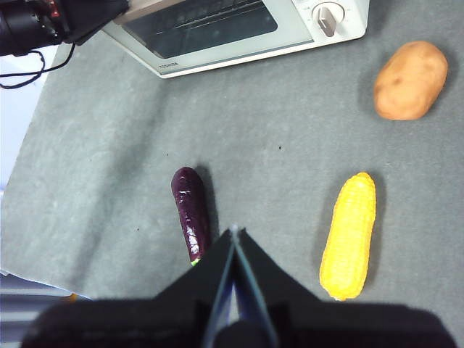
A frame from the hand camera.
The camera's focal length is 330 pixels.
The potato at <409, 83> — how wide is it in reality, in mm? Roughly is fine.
That'd be about 62 millimeters.

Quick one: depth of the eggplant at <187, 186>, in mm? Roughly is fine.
468 millimeters from the camera.

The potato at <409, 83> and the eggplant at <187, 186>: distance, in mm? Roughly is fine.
Roughly 302 millimeters.

